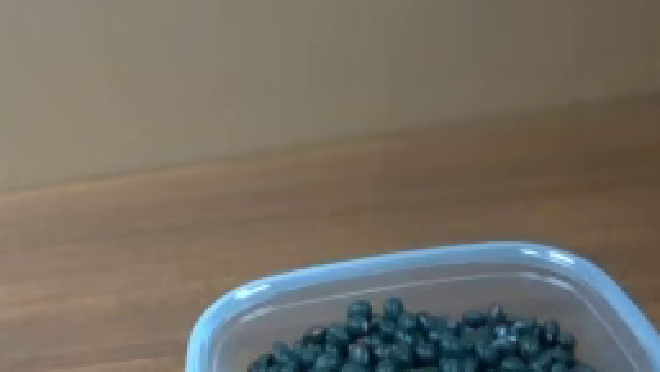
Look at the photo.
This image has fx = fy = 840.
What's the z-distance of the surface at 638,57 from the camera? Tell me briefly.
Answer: Approximately 651 millimetres.
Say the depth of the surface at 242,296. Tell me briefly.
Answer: Roughly 335 millimetres from the viewpoint.
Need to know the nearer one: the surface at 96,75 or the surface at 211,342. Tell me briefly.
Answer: The surface at 211,342 is in front.
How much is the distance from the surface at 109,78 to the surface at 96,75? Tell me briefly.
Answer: Just about 9 millimetres.
